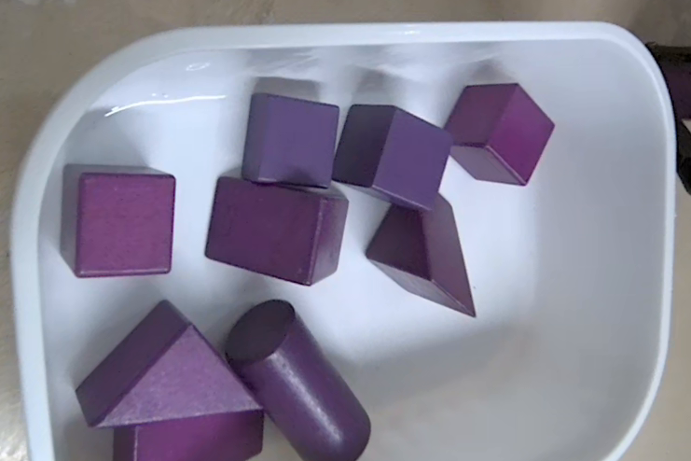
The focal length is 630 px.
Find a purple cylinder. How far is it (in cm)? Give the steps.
Location: (280, 362)
Opposite edges: (265, 411), (331, 365)
Span in pixels = √((331 - 265)² + (411 - 365)²) = 80 px
Physical span ≈ 2.7 cm
Depth = focal length · physical span / span in pixels = 630 · 2.7 / 80 = 21.3 cm
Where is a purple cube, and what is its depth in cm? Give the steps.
Location: (497, 124)
Opposite edges: (452, 110), (542, 153)
Span in pixels = √((542 - 452)² + (153 - 110)²) = 100 px
Physical span ≈ 4.0 cm
Depth = focal length · physical span / span in pixels = 630 · 4.0 / 100 = 25.2 cm
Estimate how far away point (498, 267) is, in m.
0.298
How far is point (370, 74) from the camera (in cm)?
25.5
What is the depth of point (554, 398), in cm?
27.8
